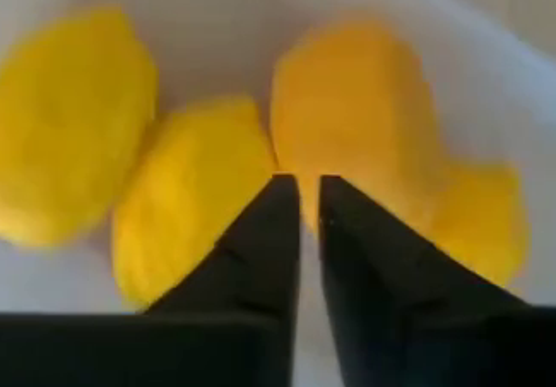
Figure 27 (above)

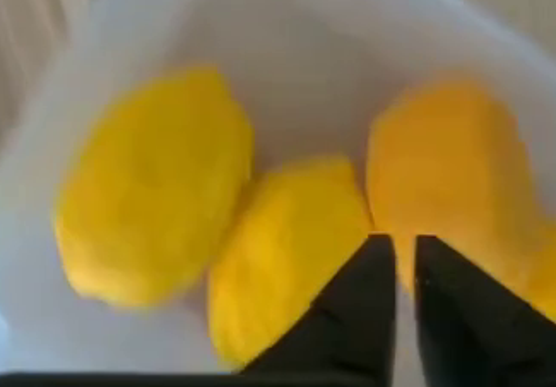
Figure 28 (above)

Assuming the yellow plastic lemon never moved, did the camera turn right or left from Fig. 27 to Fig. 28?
left

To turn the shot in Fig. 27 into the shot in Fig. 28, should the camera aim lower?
no

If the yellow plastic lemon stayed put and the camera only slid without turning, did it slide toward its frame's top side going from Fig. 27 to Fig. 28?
yes

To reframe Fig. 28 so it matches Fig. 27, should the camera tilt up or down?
down

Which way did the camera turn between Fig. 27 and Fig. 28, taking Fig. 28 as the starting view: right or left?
right

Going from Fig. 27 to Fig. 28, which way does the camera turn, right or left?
left

